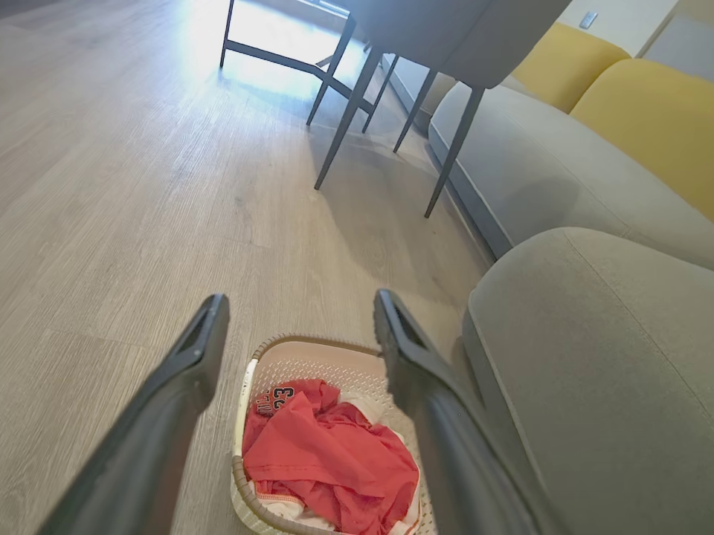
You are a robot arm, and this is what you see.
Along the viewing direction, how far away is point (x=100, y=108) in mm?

960 millimetres

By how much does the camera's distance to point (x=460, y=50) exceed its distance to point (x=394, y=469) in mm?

384 millimetres

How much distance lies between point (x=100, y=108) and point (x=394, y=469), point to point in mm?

1193 millimetres

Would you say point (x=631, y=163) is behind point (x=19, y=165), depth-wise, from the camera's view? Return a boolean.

True

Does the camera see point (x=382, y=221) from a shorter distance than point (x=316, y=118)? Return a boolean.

True

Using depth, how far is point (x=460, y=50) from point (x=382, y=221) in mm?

482 millimetres

